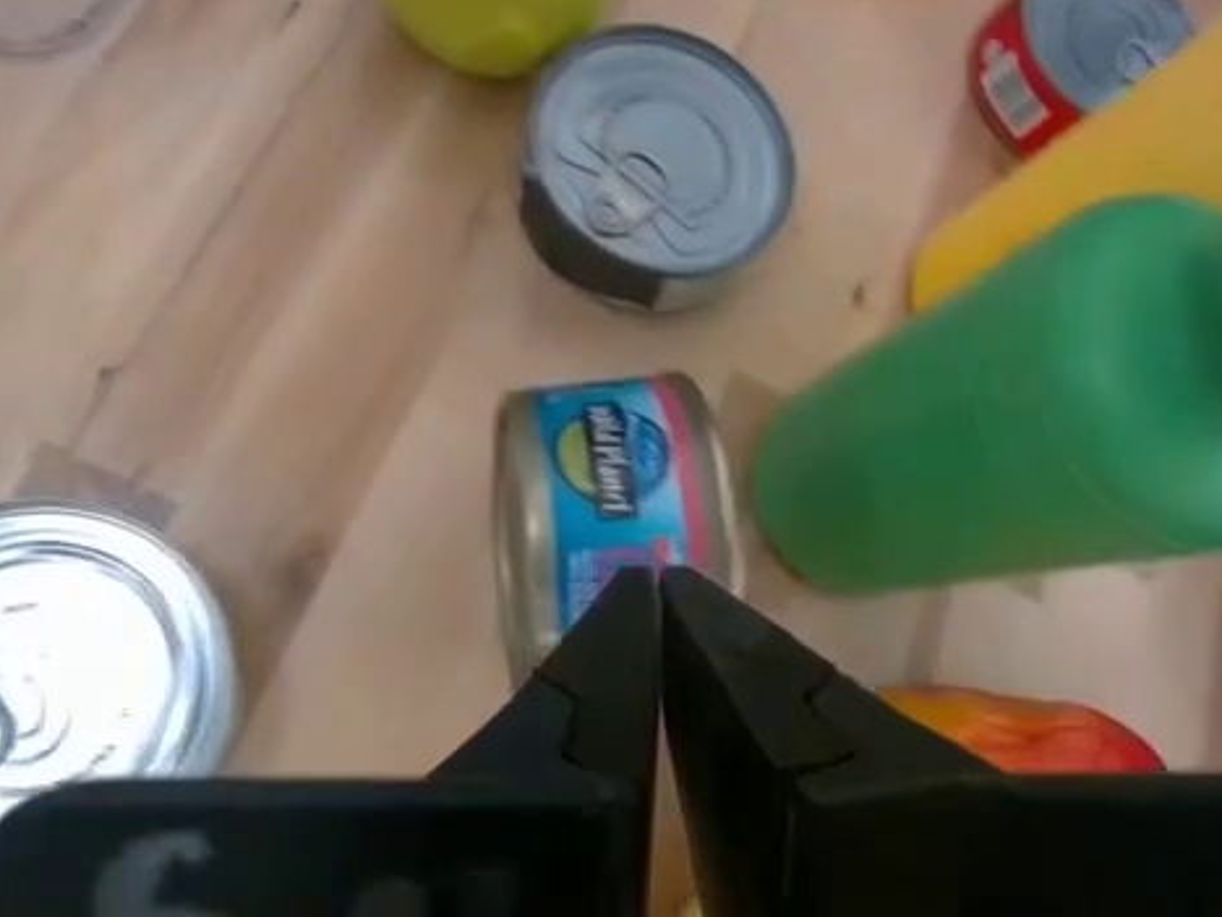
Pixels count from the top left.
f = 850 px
A grasp on the tin can at pixel (661, 163) requires a jaw opening of about 83 mm.
The depth of the tin can at pixel (661, 163) is 262 mm.
The range from the camera to the salmon can at pixel (1079, 37) is 320 mm.
The matte orange bottle at pixel (1205, 134) appears at a camera distance of 198 mm.
